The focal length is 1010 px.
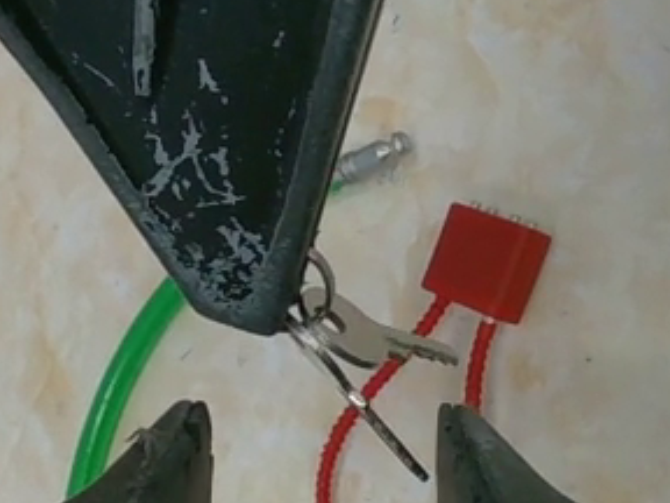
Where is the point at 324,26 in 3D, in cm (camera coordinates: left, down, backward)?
(0.1, -2.4, -10.9)

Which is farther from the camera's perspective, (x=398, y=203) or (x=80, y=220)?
(x=80, y=220)

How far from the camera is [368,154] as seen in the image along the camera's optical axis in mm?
361

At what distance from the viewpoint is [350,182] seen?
37.6cm

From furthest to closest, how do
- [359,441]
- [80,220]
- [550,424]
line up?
1. [80,220]
2. [359,441]
3. [550,424]

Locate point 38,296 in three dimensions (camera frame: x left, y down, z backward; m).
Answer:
(0.143, 0.022, -0.480)

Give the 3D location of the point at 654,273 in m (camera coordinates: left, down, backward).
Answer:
(-0.096, 0.007, -0.303)

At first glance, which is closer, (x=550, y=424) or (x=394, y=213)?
(x=550, y=424)

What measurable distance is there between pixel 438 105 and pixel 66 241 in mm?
204

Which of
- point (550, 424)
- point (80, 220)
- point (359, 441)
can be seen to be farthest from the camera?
point (80, 220)

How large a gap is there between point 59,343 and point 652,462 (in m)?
0.28

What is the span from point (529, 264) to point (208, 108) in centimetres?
21.2

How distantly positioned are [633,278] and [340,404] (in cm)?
11.6

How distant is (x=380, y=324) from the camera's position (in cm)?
33.9

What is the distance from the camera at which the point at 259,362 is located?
1.283 feet

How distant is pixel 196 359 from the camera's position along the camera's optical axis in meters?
0.41

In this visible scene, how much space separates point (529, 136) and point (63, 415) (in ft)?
0.82

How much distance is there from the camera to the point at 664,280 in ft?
0.99

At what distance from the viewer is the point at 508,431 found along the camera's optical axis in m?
0.32

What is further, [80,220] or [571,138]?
[80,220]

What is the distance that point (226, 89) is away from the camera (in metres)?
0.12

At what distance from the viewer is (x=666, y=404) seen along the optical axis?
295mm

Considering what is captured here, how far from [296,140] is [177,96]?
1.5 centimetres
